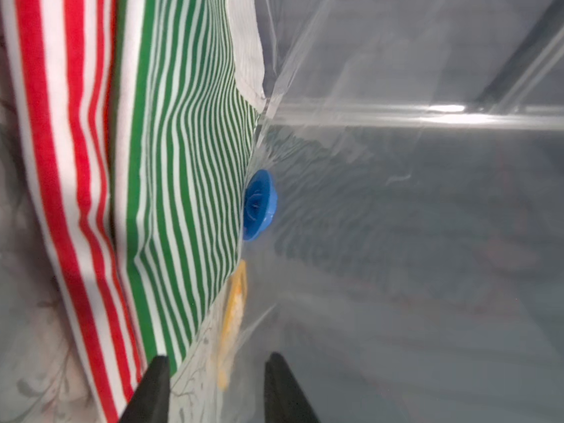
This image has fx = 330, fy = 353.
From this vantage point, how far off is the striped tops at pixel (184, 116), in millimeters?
The camera is 137 mm from the striped tops at pixel (184, 116).
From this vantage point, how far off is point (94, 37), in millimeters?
The camera is 74 mm from point (94, 37).
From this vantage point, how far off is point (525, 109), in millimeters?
The camera is 710 mm from point (525, 109).
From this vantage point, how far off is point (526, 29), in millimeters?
The camera is 564 mm from point (526, 29).
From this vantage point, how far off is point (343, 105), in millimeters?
The camera is 719 mm from point (343, 105).
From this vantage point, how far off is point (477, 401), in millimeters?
The camera is 547 mm from point (477, 401).
